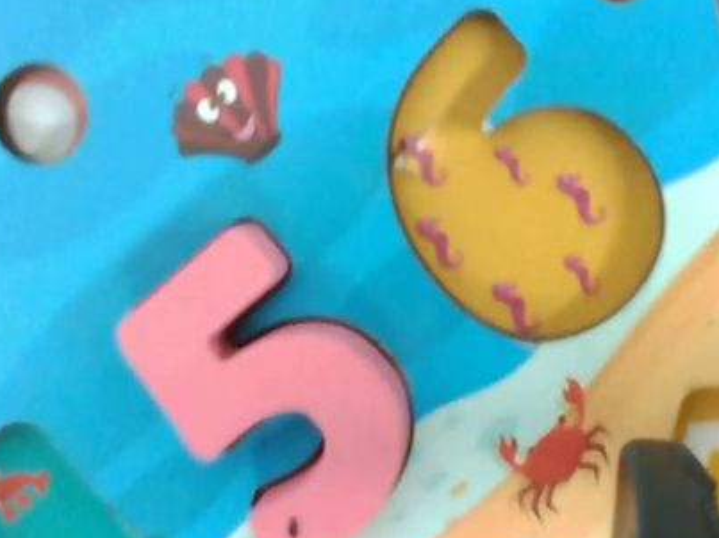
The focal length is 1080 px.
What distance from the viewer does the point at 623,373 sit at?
0.12 metres

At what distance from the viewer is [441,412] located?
4.76 inches

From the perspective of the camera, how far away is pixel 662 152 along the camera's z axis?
0.12m

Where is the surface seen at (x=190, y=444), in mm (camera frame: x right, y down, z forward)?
(-18, 19, 119)

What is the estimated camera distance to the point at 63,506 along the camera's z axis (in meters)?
0.13

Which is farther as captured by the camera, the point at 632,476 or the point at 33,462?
the point at 33,462

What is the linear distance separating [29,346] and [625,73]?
0.07 m

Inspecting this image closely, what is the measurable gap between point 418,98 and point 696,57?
3.1 cm

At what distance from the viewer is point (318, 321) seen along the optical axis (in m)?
0.12

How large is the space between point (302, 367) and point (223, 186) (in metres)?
0.02

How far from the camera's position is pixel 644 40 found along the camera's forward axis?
0.12 m

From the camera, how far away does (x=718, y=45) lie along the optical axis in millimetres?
115

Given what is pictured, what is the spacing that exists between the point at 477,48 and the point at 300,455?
4.9 cm

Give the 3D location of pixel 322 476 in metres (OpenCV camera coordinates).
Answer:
(-0.004, 0.022, 0.118)

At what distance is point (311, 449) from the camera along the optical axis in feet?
0.40

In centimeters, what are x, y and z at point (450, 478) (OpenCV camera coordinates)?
(1.0, 2.3, 12.1)

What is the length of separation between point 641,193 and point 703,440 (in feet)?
0.09

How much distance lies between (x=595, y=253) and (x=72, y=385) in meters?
0.06

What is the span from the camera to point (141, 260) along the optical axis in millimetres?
125
